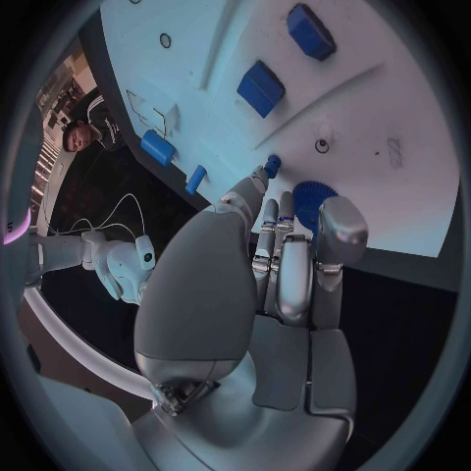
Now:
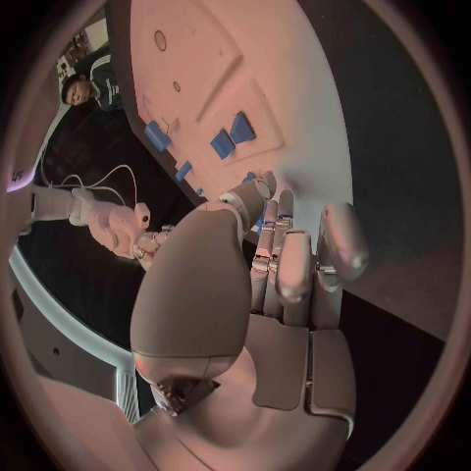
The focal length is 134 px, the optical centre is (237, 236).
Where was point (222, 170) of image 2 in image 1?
[249, 158]
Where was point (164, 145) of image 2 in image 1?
[167, 156]
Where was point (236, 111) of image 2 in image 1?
[284, 13]
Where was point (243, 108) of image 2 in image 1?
[299, 2]
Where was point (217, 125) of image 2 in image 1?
[242, 64]
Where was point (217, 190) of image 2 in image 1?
hidden
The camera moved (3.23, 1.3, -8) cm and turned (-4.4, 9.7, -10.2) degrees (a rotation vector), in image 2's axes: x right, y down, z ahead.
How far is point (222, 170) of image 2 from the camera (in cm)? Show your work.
In image 1: (249, 158)
Lens distortion: too large to triangulate
Depth by eye ≈ 21.3 cm
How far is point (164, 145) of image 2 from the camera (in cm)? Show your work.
In image 1: (167, 156)
Lens distortion: too large to triangulate
Depth by eye ≈ 25.1 cm
